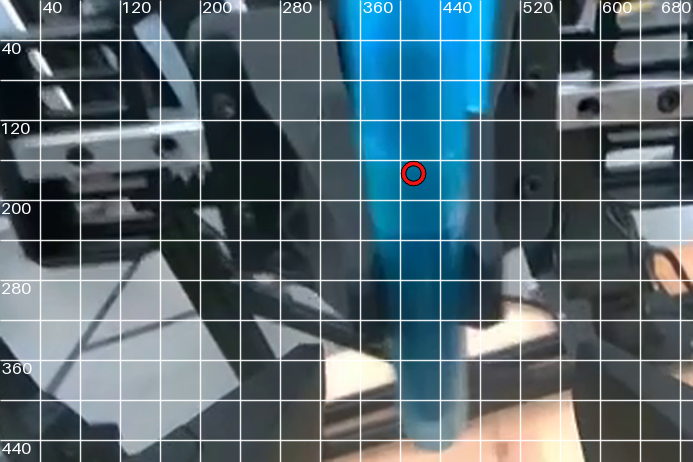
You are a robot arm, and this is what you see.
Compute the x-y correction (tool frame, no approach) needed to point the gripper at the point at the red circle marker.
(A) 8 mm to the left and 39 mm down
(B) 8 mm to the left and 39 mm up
B
